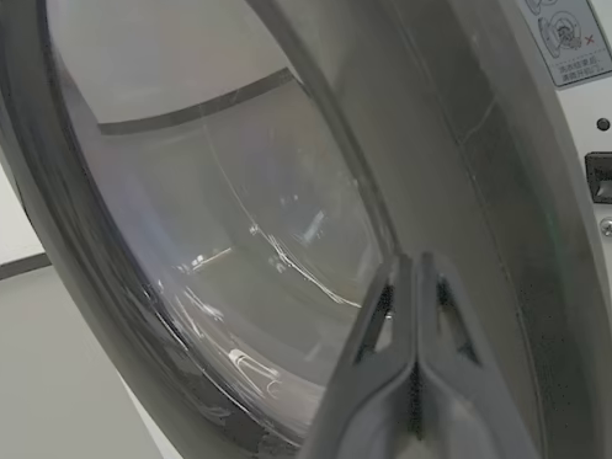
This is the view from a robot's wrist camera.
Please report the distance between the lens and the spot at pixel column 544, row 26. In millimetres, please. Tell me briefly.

Along the camera's viewing axis, the spot at pixel column 544, row 26 is 220 mm out.

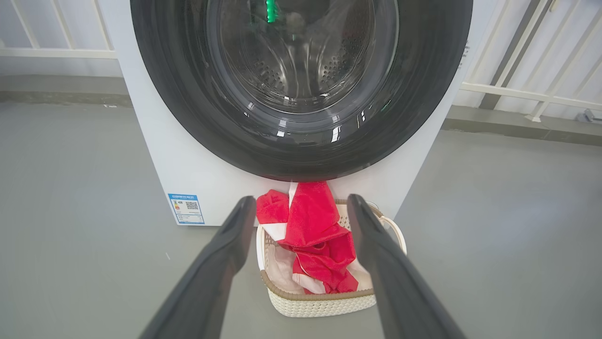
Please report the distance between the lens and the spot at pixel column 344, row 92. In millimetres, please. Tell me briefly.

Along the camera's viewing axis, the spot at pixel column 344, row 92 is 444 mm out.

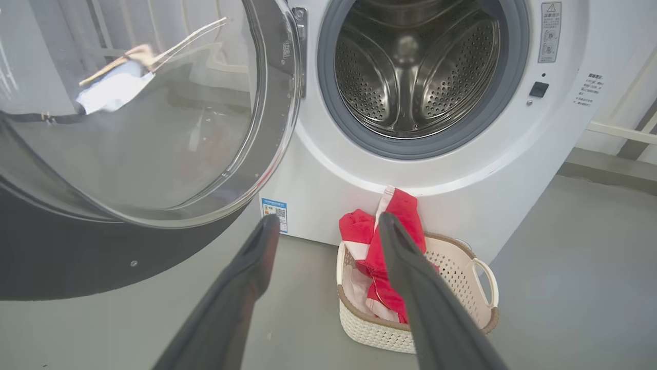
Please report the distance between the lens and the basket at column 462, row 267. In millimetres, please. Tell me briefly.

Along the camera's viewing axis, the basket at column 462, row 267 is 561 mm out.

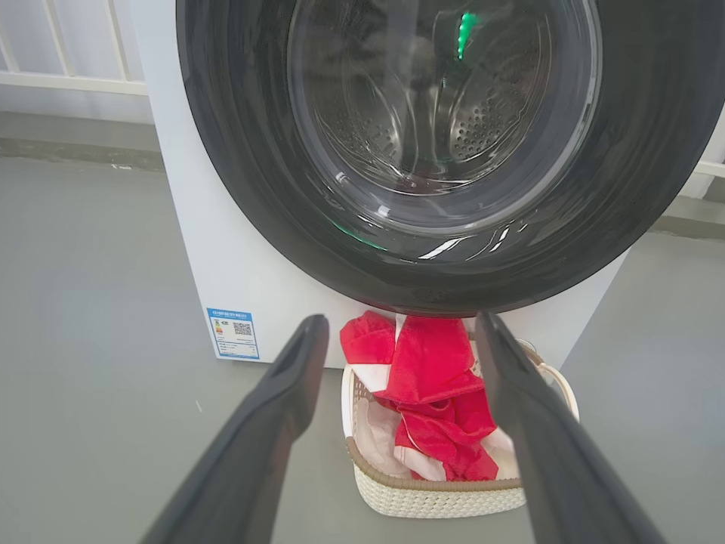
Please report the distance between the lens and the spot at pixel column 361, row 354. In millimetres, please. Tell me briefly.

Along the camera's viewing axis, the spot at pixel column 361, row 354 is 492 mm out.

